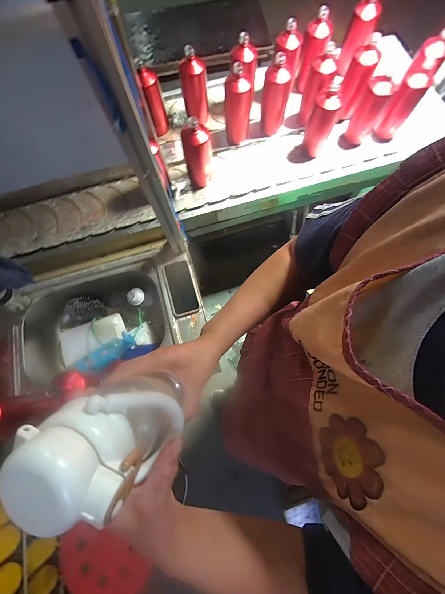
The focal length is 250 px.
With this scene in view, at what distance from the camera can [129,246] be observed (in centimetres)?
82.3

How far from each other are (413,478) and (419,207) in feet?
0.644

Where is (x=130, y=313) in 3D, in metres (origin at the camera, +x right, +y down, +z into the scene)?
(-0.318, 0.058, 0.852)

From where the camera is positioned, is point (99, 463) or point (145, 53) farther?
point (145, 53)

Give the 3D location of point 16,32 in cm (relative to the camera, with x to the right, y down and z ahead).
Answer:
(-41.1, -52.7, 49.2)

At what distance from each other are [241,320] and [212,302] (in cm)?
105.4

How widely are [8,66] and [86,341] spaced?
0.718 meters

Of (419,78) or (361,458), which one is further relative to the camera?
(419,78)

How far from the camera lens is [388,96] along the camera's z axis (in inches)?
27.67

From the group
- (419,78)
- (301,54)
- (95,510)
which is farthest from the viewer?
(301,54)

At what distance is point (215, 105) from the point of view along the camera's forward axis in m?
0.909

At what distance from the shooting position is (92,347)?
82.0cm

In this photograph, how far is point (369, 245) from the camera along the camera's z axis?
9.11 inches

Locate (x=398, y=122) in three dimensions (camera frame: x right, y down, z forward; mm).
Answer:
(566, -559, 793)

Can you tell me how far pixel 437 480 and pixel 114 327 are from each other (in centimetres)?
84.1

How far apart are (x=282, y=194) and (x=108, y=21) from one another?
0.626 meters

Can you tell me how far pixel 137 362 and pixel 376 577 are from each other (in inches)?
10.17

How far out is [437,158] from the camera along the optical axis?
0.637 ft

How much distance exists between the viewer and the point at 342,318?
8.33 inches

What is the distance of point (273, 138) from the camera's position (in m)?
0.858

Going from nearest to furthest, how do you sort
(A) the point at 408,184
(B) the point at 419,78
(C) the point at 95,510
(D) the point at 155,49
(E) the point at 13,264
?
(C) the point at 95,510
(A) the point at 408,184
(E) the point at 13,264
(B) the point at 419,78
(D) the point at 155,49

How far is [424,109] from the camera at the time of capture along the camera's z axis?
2.950 ft
